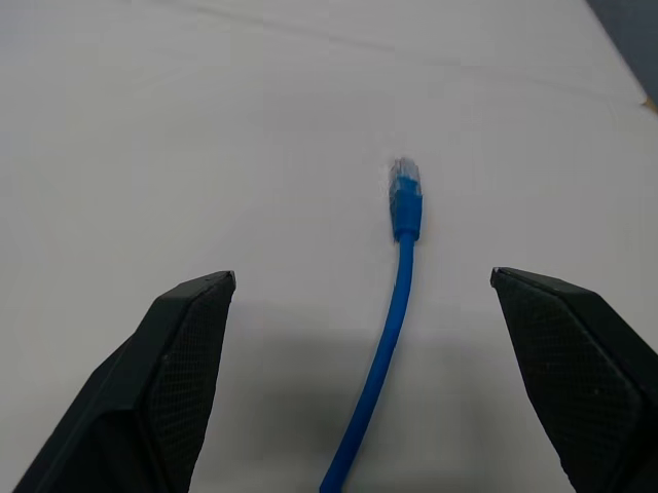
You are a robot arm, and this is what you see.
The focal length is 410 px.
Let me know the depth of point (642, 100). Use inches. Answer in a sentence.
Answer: From the viewpoint of this photo, point (642, 100) is 11.6 inches away.
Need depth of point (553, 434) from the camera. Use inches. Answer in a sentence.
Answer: Seen from the camera, point (553, 434) lies at a depth of 3.0 inches.
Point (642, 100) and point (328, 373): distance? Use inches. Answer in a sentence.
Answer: Going straight from point (642, 100) to point (328, 373) covers 12.7 inches.
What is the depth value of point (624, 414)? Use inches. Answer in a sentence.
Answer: Point (624, 414) lies at roughly 2.3 inches from the camera.
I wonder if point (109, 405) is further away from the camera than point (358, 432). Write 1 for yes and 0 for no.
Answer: 0
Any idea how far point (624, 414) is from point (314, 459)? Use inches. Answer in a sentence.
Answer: Point (314, 459) lies at a distance from point (624, 414) of about 3.2 inches.
